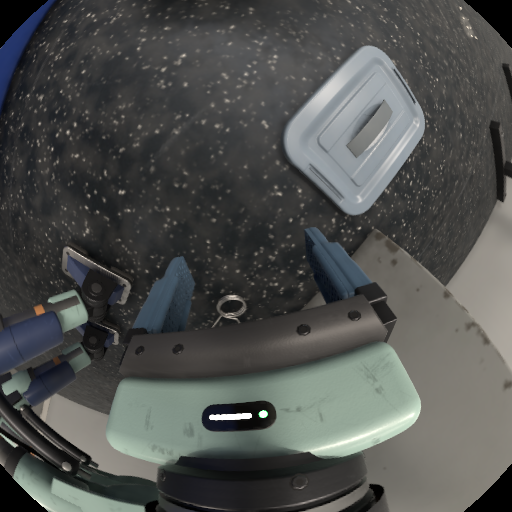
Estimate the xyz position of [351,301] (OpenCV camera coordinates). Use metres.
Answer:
(0.034, 0.016, 0.063)

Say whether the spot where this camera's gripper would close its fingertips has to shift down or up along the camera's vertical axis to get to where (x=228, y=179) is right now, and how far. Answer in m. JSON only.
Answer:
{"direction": "up", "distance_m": 0.113}

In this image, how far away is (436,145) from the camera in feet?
0.905

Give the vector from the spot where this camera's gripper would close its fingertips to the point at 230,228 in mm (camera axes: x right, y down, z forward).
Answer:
(-33, -46, 164)

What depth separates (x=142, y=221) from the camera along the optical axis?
28.0 cm

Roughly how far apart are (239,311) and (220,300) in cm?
5.5

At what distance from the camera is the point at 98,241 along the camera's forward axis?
0.278m

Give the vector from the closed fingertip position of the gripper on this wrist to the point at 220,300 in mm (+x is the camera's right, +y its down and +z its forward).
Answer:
(-63, 88, 234)

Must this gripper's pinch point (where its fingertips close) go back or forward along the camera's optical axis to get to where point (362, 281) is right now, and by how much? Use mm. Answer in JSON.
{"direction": "back", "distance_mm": 71}

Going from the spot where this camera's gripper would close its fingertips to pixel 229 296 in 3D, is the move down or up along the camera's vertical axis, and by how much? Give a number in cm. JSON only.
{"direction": "down", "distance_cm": 7.9}

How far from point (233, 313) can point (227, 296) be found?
0.056m

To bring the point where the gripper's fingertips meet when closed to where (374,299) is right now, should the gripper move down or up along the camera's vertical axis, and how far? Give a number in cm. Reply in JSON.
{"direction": "down", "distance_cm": 1.7}

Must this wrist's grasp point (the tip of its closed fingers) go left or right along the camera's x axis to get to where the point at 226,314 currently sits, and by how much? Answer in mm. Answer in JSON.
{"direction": "left", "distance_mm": 56}

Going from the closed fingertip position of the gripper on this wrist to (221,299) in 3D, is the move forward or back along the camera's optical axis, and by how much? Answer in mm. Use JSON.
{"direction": "forward", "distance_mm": 234}

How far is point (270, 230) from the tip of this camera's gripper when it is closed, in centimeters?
18.7

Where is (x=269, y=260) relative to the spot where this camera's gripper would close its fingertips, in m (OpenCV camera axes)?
(0.033, 0.007, 0.212)

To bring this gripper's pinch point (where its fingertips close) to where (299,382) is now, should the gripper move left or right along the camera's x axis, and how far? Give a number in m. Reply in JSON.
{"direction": "right", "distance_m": 0.019}

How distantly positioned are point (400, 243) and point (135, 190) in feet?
1.893

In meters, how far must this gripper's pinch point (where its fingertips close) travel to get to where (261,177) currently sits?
0.175

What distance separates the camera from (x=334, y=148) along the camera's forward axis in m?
0.258
